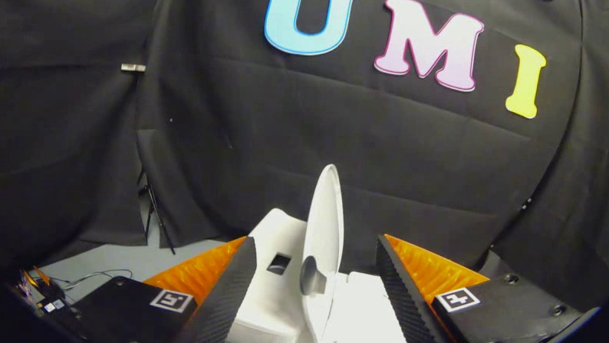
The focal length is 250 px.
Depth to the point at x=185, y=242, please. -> 122.6 centimeters
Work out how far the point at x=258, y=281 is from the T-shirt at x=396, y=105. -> No T-shirt in this image
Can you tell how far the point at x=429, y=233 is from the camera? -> 98.9 centimeters
